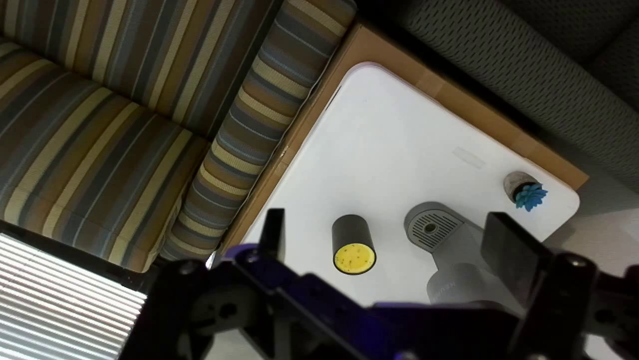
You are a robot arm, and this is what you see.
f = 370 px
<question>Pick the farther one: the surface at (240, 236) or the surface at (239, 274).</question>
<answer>the surface at (240, 236)</answer>
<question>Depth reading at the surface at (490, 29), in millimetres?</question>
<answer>I'd say 660 millimetres.</answer>
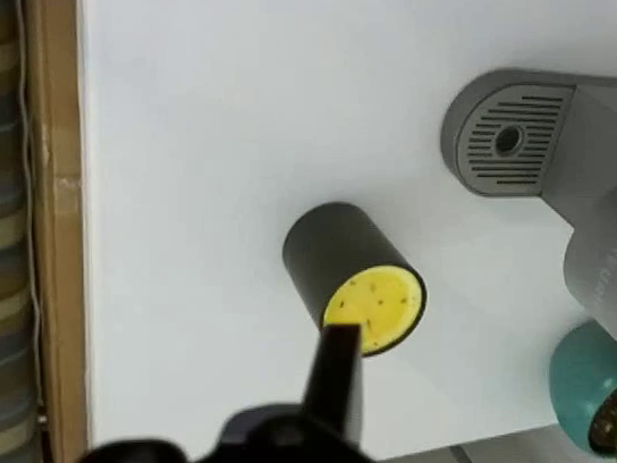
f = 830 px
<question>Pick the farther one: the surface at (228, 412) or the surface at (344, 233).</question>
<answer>the surface at (228, 412)</answer>
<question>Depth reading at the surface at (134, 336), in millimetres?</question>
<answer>I'd say 711 millimetres.</answer>
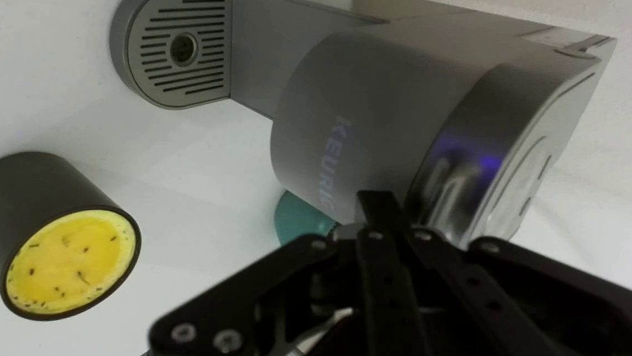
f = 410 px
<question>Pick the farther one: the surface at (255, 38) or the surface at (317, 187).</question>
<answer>the surface at (255, 38)</answer>
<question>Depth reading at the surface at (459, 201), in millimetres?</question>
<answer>I'd say 173 millimetres.</answer>
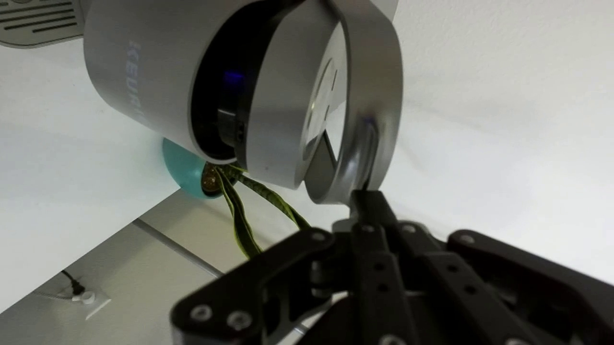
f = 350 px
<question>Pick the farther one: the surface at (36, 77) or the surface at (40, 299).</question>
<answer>the surface at (40, 299)</answer>
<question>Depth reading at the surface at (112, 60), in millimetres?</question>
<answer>I'd say 201 millimetres.</answer>
